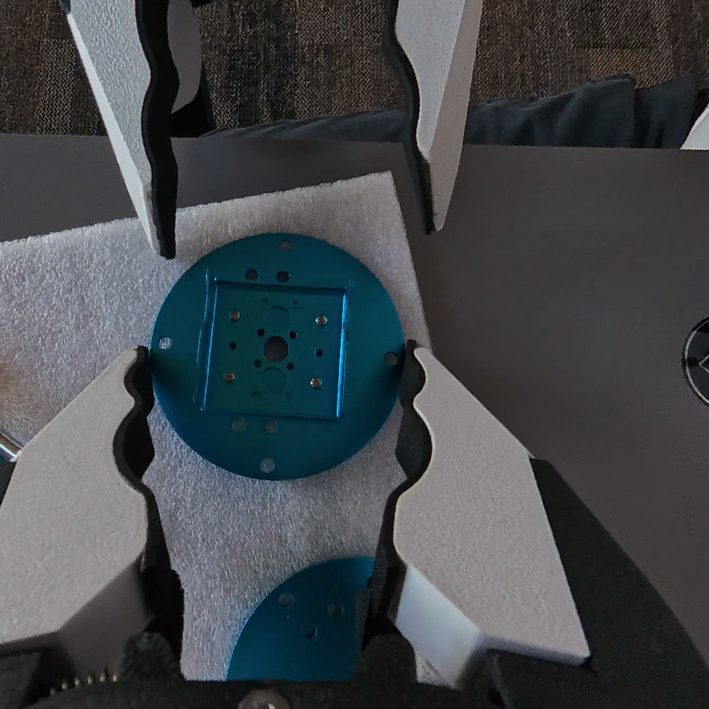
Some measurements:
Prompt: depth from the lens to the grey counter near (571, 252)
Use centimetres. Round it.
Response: About 18 cm.

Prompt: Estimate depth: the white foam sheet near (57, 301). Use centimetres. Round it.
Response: Roughly 14 cm from the viewpoint.

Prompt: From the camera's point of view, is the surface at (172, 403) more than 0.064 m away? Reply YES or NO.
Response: YES

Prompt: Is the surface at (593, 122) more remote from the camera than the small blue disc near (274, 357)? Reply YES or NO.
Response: YES

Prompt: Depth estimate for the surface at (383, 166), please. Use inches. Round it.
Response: It's about 7 in away.

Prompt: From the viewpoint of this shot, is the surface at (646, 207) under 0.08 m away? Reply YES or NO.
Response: NO

